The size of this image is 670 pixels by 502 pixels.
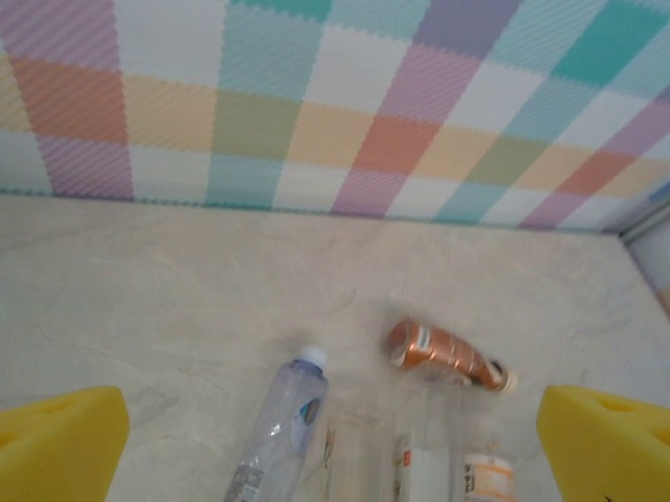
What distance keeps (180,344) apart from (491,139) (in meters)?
0.450

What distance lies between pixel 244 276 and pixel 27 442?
428mm

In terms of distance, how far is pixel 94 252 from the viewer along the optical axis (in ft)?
1.475

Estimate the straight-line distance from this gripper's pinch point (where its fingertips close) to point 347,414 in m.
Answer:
0.371

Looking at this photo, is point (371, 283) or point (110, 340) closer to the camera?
point (110, 340)

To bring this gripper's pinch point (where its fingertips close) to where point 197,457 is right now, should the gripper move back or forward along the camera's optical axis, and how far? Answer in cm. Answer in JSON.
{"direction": "forward", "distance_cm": 28.0}

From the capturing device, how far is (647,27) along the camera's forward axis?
16.78 inches

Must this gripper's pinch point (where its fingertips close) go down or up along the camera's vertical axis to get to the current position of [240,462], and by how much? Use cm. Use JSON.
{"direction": "down", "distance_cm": 14.9}

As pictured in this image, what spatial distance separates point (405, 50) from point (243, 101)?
172mm

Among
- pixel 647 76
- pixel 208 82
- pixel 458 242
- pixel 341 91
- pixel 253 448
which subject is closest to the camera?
pixel 253 448

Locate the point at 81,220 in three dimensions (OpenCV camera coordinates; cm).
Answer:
(-28.3, -3.7, 46.5)

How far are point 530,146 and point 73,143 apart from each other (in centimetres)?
55.9

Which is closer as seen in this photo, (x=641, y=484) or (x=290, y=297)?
(x=641, y=484)

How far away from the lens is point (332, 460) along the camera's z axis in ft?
1.334

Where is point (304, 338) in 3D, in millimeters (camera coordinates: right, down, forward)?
(-28, 98, 470)

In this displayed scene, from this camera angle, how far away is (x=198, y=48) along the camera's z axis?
1.216 feet

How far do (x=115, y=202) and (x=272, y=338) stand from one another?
0.824 ft

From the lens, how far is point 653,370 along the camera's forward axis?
611 mm

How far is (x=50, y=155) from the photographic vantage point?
44.1 cm

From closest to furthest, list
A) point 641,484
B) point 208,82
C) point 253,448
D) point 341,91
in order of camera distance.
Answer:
point 641,484 → point 253,448 → point 208,82 → point 341,91

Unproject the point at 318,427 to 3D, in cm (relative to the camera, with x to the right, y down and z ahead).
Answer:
(-1.0, 17.9, 42.0)

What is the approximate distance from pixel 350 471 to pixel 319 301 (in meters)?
0.187

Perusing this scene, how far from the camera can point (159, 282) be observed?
0.454 meters

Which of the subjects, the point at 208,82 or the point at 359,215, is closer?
the point at 208,82

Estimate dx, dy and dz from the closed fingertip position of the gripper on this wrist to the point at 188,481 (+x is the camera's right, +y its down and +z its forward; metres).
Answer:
(-0.125, 0.168, 0.268)

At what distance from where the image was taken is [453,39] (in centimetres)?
40.3

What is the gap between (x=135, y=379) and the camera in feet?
1.290
